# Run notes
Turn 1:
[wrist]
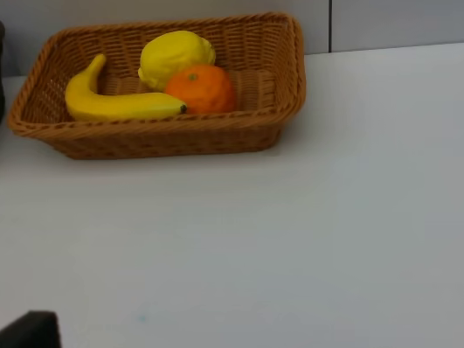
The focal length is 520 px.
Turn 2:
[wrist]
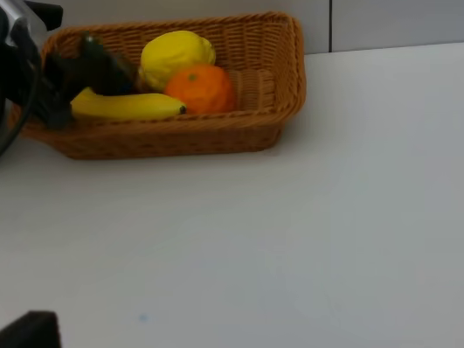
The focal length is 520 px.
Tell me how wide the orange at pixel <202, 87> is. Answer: approx. 7.4 cm
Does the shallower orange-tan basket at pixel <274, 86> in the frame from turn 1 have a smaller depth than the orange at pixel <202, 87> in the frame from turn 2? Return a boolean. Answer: false
